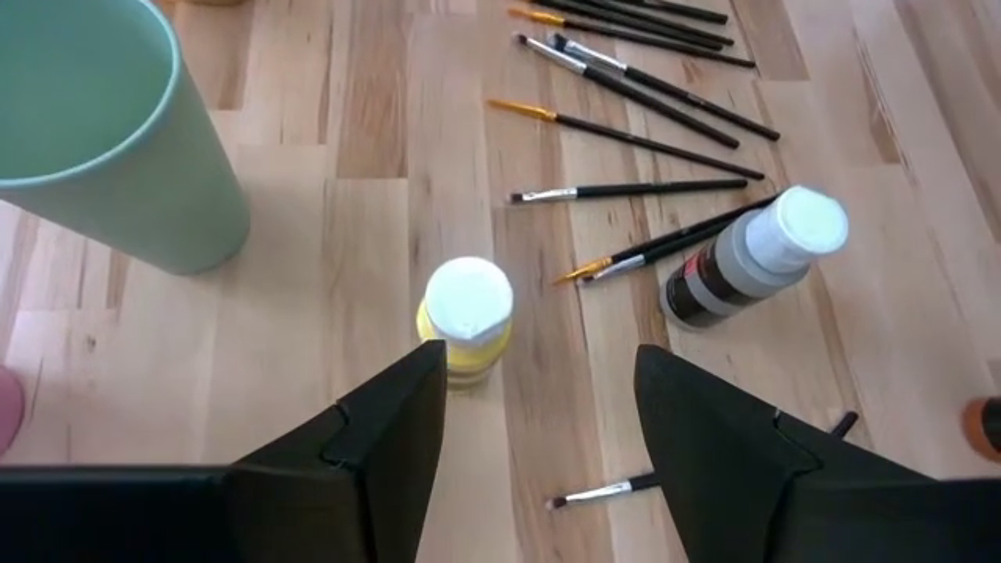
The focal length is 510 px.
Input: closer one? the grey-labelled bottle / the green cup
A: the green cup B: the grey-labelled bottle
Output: A
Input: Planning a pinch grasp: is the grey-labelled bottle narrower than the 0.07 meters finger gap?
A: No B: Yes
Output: B
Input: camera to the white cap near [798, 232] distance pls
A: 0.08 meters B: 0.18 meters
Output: B
